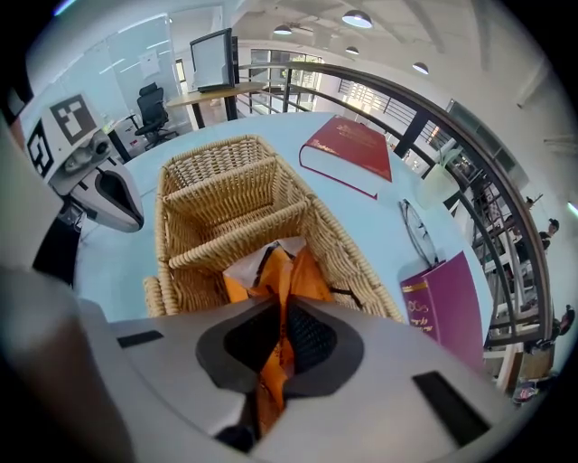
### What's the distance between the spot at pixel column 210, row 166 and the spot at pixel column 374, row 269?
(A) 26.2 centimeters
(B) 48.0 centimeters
A

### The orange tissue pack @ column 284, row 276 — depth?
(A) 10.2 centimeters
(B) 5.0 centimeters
A

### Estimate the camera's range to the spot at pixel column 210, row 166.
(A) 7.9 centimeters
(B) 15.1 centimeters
B

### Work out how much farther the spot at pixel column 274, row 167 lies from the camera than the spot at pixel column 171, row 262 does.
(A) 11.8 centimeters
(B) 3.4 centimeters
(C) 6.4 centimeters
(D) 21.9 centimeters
C

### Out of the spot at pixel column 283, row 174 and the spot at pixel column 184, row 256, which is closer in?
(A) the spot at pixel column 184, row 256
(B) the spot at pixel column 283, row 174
A

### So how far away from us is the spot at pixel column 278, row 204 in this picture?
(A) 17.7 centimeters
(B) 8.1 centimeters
A

